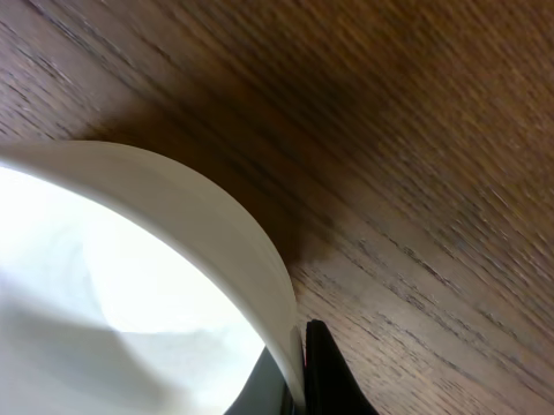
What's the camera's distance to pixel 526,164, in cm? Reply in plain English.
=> The distance from the camera to pixel 526,164 is 8.6 centimetres.
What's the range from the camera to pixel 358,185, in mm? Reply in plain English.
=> Along the camera's viewing axis, pixel 358,185 is 95 millimetres out.
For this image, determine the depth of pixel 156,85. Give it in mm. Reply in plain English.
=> The distance from the camera to pixel 156,85 is 91 millimetres.
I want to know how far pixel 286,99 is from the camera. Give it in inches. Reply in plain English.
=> Pixel 286,99 is at a depth of 3.5 inches.
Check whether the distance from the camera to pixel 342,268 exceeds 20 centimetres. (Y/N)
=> N
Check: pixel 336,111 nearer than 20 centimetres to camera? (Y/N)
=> Y
